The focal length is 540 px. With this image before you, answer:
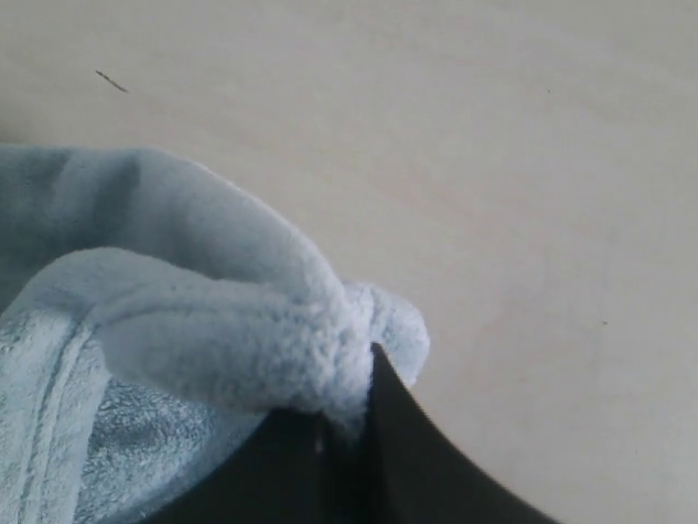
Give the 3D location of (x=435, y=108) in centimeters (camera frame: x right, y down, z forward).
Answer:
(4.9, -8.7, 30.5)

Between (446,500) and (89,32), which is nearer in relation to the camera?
(446,500)

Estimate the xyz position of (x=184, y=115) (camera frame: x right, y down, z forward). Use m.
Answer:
(-0.085, -0.076, 0.280)

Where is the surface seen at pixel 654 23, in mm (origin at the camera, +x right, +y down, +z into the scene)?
(191, -149, 337)

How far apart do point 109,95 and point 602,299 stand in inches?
11.36

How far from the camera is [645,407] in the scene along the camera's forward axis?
0.312 m

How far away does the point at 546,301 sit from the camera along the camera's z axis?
307mm

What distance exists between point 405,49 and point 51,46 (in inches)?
7.28

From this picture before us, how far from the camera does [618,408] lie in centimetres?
30.9

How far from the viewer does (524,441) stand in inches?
11.73

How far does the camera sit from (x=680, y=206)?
1.076ft

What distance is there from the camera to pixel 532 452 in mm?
298

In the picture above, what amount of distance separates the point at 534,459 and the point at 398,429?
0.247 meters

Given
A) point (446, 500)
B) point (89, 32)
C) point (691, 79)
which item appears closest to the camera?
point (446, 500)

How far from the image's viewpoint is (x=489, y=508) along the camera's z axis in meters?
0.064

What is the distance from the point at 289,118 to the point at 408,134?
67 millimetres

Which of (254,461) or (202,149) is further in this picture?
(202,149)

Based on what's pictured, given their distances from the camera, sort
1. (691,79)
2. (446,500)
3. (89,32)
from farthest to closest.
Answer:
1. (691,79)
2. (89,32)
3. (446,500)

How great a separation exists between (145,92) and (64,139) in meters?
0.046

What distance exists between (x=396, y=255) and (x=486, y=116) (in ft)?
0.322

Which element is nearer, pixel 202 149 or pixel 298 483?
pixel 298 483

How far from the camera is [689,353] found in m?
0.320

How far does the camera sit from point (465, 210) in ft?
0.996
